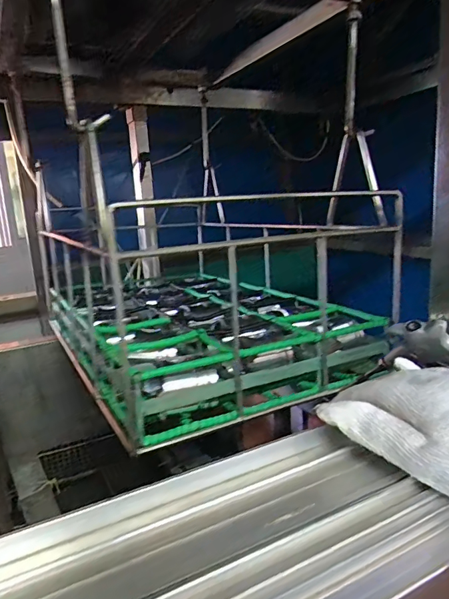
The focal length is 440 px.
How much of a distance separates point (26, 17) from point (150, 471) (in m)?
1.18

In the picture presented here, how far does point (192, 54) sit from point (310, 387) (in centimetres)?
100.3

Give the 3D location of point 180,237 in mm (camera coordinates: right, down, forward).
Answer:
(-154, -217, 1547)

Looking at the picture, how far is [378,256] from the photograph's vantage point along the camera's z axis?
859 mm

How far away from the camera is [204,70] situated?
1.27 meters

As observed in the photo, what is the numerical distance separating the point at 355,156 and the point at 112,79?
0.94 metres

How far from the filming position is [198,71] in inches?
50.65

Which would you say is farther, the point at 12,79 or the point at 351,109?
the point at 12,79

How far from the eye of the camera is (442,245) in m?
0.54

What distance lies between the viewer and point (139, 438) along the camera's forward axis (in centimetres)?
59.6

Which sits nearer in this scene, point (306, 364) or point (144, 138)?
point (306, 364)

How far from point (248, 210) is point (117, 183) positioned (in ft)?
2.19

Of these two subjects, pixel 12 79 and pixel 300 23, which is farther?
pixel 12 79

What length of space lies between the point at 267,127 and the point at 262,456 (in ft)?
3.33

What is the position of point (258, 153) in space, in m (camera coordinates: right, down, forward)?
(0.091, -0.396, 1.209)

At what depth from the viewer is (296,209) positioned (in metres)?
1.04

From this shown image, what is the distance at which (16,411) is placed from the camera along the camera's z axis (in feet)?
4.54

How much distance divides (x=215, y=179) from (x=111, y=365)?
817 mm

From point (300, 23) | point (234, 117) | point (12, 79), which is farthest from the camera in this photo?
point (234, 117)

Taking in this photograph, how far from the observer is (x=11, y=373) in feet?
4.51

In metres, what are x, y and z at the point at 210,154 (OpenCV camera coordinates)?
(-0.044, -0.446, 1.370)

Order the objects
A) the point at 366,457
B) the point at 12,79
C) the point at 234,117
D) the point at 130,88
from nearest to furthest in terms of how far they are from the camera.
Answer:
the point at 366,457
the point at 12,79
the point at 234,117
the point at 130,88

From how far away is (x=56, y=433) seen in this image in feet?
4.87
